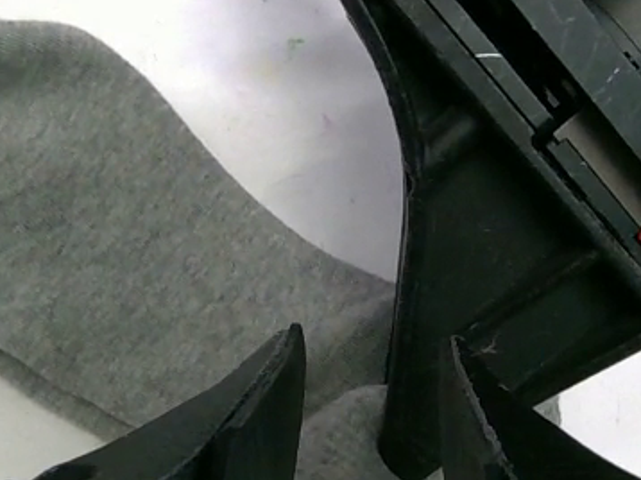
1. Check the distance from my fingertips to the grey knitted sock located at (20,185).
Estimated at 3.9 in.
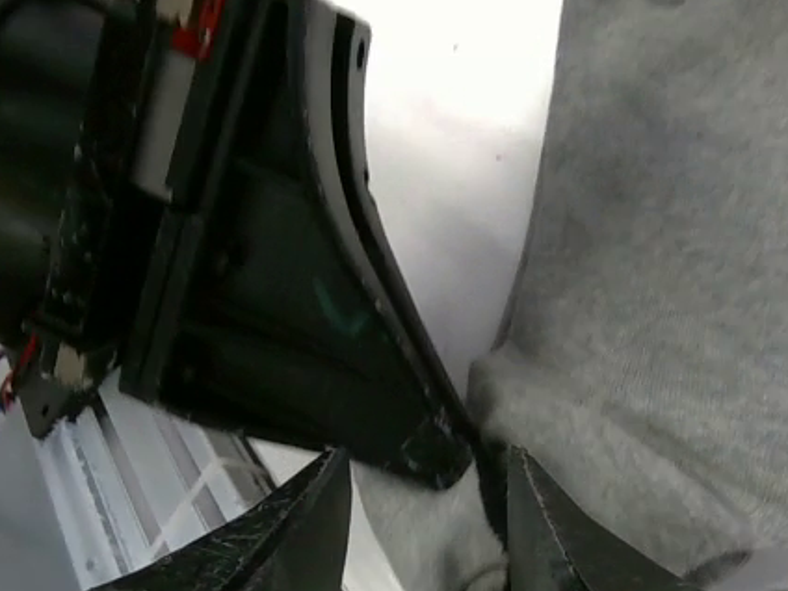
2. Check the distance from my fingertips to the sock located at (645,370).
Estimated at 2.8 in.
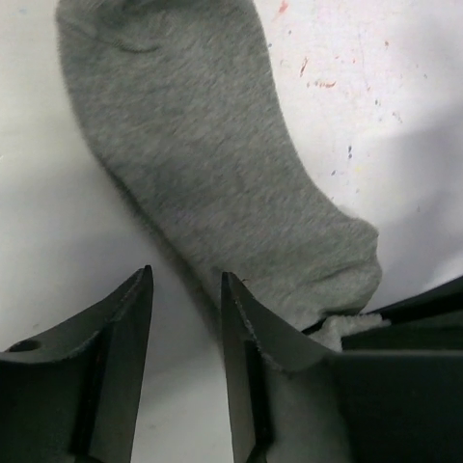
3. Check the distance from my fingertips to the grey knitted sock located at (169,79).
Estimated at 3.1 in.
